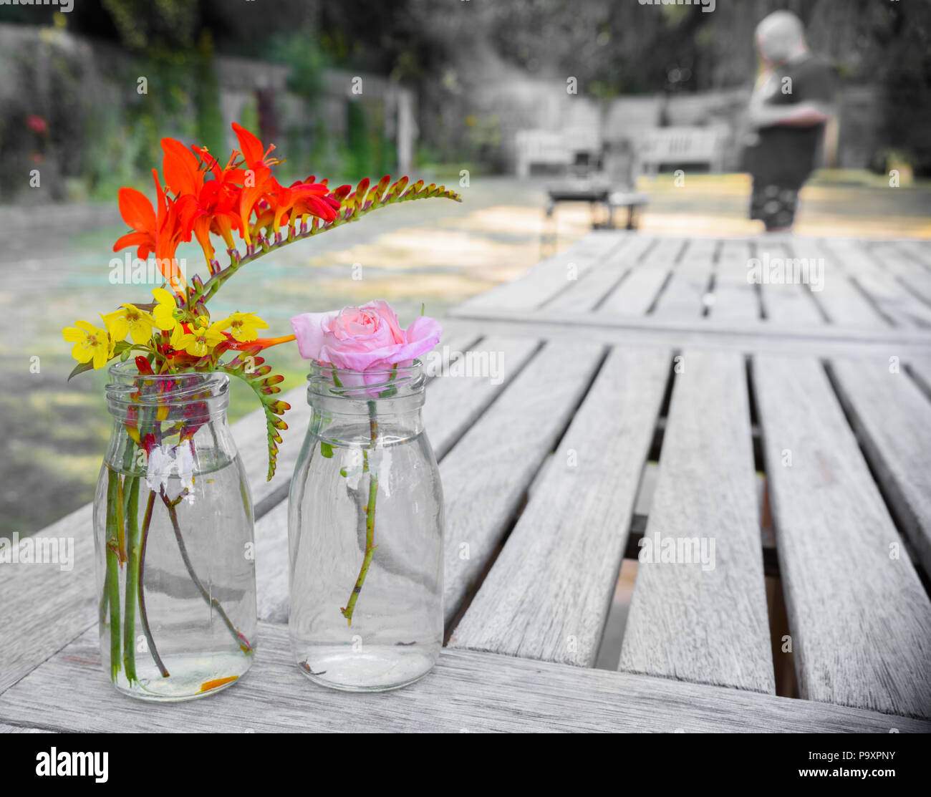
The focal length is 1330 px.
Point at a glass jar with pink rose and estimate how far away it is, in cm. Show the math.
Location: (367, 505)
Opposite edges: (364, 304), (367, 690)
Span in pixels = sqrt((367 - 364)**2 + (690 - 304)**2) = 386 px
Actual span ~ 17.0 cm
Distance from the camera = focal length * actual span / span in pixels = 1330 * 17.0 / 386 = 58.6 cm
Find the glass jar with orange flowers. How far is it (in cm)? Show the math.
Location: (183, 413)
Opposite edges: (146, 697), (239, 129)
Span in pixels = sqrt((239 - 146)**2 + (697 - 129)**2) = 576 px
Actual span ~ 24.0 cm
Distance from the camera = focal length * actual span / span in pixels = 1330 * 24.0 / 576 = 55.4 cm
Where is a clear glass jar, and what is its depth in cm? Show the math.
Location: (172, 538)
Opposite edges: (167, 376), (177, 697)
Span in pixels = sqrt((177 - 167)**2 + (697 - 376)**2) = 321 px
Actual span ~ 13.6 cm
Distance from the camera = focal length * actual span / span in pixels = 1330 * 13.6 / 321 = 56.3 cm
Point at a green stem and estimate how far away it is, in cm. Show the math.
Location: (368, 520)
Opposite edges: (349, 625), (373, 402)
Span in pixels = sqrt((373 - 349)**2 + (625 - 402)**2) = 224 px
Actual span ~ 9.8 cm
Distance from the camera = focal length * actual span / span in pixels = 1330 * 9.8 / 224 = 58.2 cm
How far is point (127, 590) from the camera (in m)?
0.560
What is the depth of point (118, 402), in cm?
54.7
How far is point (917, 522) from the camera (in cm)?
82.7
